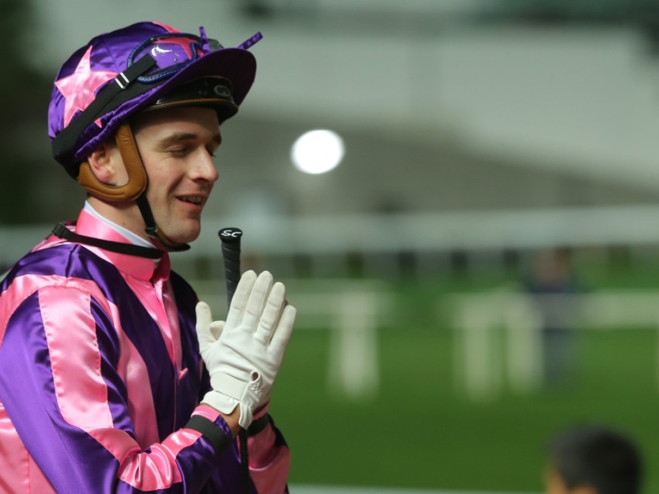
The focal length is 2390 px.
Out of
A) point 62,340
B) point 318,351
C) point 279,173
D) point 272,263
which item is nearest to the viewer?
point 62,340

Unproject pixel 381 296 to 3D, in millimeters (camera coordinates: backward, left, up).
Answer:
(-36123, -785, -752)

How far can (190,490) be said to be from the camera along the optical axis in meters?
4.22

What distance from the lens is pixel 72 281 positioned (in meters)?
4.49

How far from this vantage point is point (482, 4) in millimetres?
48428

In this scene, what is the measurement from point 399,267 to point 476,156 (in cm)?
979

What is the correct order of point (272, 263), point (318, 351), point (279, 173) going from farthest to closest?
point (279, 173) > point (272, 263) > point (318, 351)

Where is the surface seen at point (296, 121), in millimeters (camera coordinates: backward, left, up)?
(-48752, 668, 2553)

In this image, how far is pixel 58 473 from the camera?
4.20 meters

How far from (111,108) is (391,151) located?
43742 millimetres

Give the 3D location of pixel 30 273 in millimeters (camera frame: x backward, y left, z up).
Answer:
(-4533, 567, -50)

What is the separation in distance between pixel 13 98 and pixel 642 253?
15.6 m

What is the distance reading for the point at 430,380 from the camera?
85.2 feet

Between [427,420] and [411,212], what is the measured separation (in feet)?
85.8

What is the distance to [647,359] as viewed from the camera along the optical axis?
95.9ft

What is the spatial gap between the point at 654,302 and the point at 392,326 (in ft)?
17.7

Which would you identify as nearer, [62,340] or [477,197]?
[62,340]

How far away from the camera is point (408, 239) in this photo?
3946cm

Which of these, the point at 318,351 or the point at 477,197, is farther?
the point at 477,197

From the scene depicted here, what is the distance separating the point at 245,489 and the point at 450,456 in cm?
1362

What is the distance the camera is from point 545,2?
4849 centimetres

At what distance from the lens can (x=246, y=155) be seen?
159 feet

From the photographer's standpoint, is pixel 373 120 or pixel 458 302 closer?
pixel 458 302
